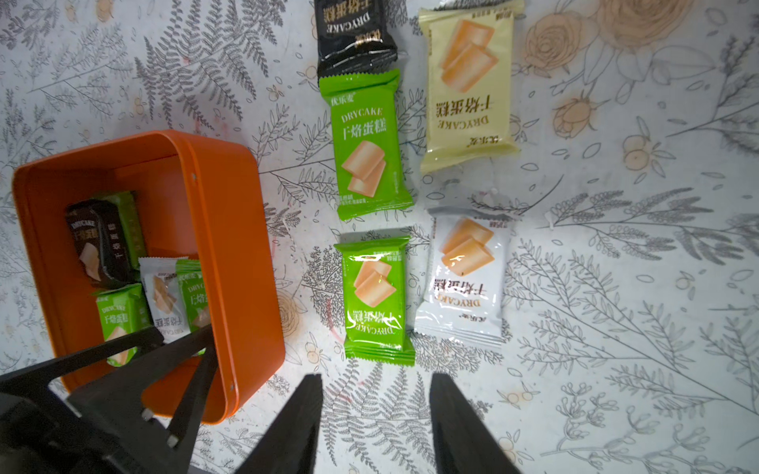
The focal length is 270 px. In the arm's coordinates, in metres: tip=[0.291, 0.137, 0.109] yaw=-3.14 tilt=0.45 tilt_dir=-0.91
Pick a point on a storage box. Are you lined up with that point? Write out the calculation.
Storage box: pixel (191, 175)
Where the gripper would land: (416, 299)
Error right in the picture ≈ -0.124 m
Error up in the picture ≈ 0.077 m
Picture right, in the arm's axes = (cos(yaw), sin(yaw)) = (cos(-3.14), sin(-3.14)) = (-1.000, -0.002)
Picture up, in the arm's axes = (-sin(yaw), cos(yaw)) = (0.002, -1.000)
Move = error right × picture right + error up × picture up = -0.124 × (-1.000, -0.002) + 0.077 × (0.002, -1.000) = (0.124, -0.077) m
Target = tip + move = (0.291, 0.137) + (0.124, -0.077) = (0.415, 0.060) m
Length of the move = √(0.124² + (-0.077)²) = 0.146 m
Lined up (within 0.02 m)? 0.146 ≥ 0.02, so no
